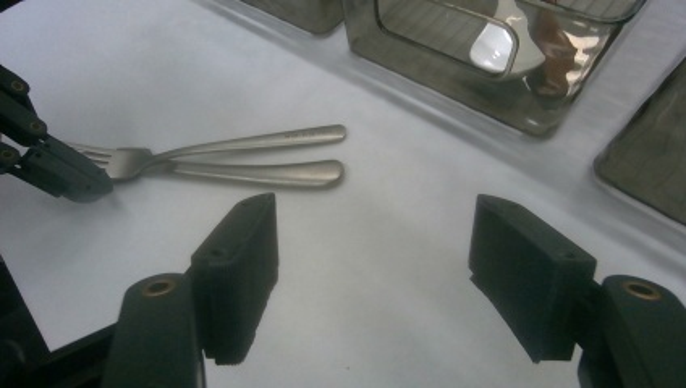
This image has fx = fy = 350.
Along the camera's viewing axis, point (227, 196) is 8.4 inches out.
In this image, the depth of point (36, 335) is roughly 7.5 inches.
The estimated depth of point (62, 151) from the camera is 7.6 inches.
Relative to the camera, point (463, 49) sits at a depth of 7.3 inches.
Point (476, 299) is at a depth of 6.5 inches.
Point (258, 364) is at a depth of 6.5 inches.
